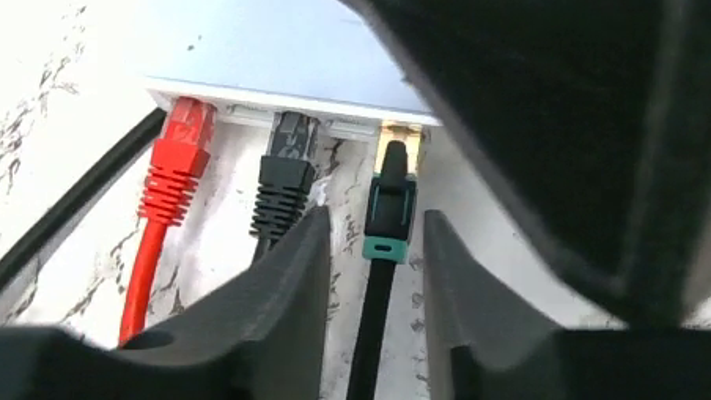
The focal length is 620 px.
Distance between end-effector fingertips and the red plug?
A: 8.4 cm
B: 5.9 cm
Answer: B
